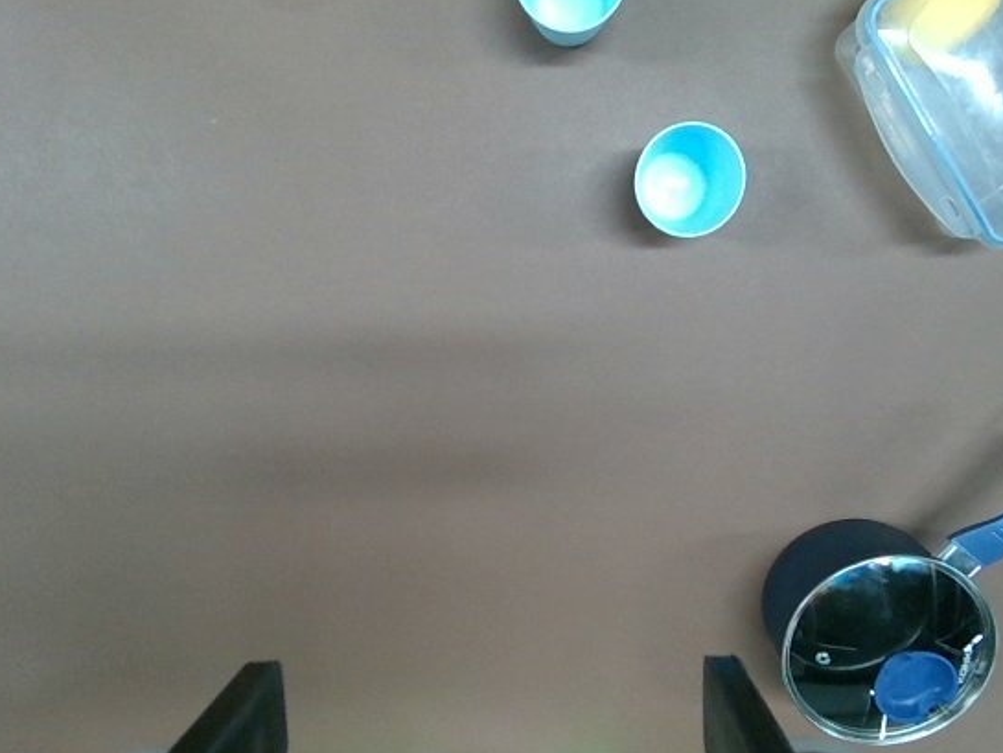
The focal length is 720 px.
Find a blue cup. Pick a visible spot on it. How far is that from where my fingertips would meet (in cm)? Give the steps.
Where the fingertips would meet: pixel (497, 667), depth ≈ 16.4 cm
Blue cup: pixel (692, 173), depth ≈ 55.3 cm
Forward = object depth − fingertip depth = 55.3 − 16.4 = 38.9 cm
Right of the fingertips ≈ 12.7 cm
Down from the fingertips ≈ -24.2 cm
Total distance = √(forward² + right² + down²) = √(38.9² + 12.7² + (-24.2)²) = 47.5 cm
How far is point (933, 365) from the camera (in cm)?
59.9
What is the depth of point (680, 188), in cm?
55.7
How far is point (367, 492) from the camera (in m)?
0.642
